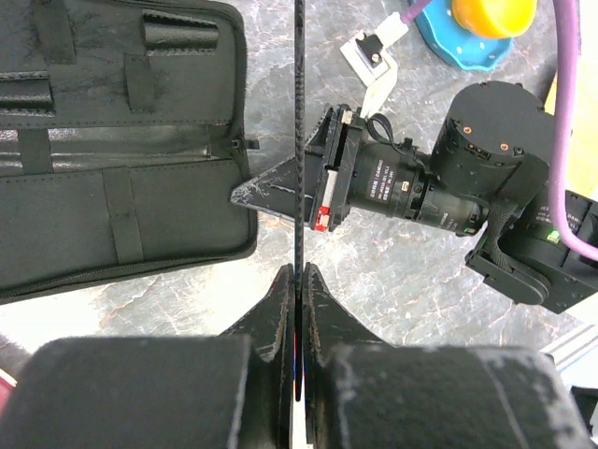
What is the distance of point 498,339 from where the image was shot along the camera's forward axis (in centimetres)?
55.5

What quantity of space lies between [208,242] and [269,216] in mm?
65

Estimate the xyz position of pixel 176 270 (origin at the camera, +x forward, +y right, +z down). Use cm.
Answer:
(31.1, -10.9, 3.8)

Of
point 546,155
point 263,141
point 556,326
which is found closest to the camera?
point 546,155

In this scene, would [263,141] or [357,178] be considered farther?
[263,141]

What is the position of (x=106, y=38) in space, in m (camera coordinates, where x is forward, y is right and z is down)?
(0.271, -0.148, -0.140)

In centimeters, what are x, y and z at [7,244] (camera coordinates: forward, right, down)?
(26.2, -21.5, 1.3)

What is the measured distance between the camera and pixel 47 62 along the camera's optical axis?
0.266m

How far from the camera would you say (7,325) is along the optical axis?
0.265 metres

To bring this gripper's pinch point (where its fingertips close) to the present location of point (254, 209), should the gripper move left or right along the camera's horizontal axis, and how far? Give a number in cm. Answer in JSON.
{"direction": "left", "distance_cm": 4.2}

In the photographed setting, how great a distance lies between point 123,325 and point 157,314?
2.7cm

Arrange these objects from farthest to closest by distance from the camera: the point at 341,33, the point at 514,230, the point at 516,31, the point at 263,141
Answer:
the point at 516,31, the point at 341,33, the point at 263,141, the point at 514,230

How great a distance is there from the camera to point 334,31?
38.7 centimetres

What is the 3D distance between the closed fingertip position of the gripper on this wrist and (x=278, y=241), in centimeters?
21.9

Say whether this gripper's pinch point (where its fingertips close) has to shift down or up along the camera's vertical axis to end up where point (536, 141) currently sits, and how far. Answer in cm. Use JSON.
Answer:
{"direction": "up", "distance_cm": 6.6}

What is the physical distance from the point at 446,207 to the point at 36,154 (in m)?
0.306

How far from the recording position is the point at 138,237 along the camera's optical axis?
0.997 feet

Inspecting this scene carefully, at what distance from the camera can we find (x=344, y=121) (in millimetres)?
269

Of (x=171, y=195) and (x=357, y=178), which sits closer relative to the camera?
(x=357, y=178)

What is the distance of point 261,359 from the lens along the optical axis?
41 mm

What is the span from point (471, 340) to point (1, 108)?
582mm

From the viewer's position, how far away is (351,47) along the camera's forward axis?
27.6cm

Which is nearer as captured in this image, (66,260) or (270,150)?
(66,260)

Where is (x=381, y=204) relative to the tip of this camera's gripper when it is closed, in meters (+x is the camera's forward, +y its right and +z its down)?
(0.138, 0.062, -0.036)

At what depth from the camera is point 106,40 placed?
0.272 meters

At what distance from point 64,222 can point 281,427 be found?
0.914 ft

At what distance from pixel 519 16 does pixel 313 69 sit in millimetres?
267
